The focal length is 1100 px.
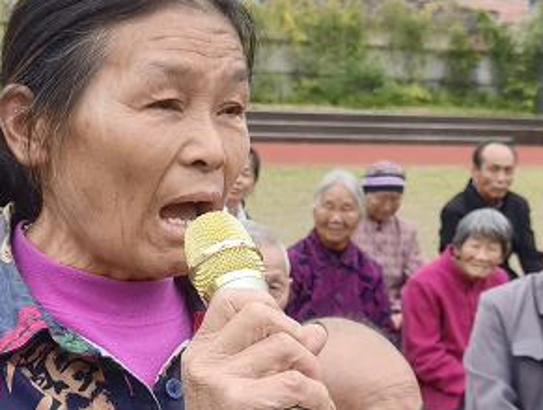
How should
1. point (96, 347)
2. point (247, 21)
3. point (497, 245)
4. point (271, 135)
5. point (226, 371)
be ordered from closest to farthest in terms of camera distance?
point (226, 371)
point (96, 347)
point (247, 21)
point (497, 245)
point (271, 135)

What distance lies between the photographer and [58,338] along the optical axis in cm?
114

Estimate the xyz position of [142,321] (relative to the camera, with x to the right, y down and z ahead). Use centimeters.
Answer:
(-15, 14, 127)

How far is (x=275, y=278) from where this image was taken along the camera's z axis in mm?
3962

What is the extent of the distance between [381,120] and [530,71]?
8757 millimetres

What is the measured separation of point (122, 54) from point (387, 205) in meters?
5.18

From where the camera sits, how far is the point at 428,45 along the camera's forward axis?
35299mm

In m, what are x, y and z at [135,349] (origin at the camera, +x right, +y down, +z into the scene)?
(-0.16, 0.17, 1.25)

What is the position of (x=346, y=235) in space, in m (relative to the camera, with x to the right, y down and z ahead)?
(0.36, 0.15, 5.39)

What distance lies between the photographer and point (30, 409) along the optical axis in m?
1.12

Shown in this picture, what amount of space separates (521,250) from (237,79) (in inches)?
236

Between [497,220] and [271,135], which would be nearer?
[497,220]

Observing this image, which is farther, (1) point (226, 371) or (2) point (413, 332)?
(2) point (413, 332)

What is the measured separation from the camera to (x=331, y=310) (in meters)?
5.23

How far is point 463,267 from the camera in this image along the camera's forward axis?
5.28 metres

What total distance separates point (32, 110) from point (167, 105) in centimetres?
18

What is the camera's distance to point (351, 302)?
17.4 feet

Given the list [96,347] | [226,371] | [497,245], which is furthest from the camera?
[497,245]

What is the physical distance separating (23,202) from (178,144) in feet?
1.02

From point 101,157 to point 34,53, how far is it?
0.17 meters

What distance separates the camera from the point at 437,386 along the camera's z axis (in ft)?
16.9

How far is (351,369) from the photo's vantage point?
2343 millimetres

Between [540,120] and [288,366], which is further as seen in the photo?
[540,120]
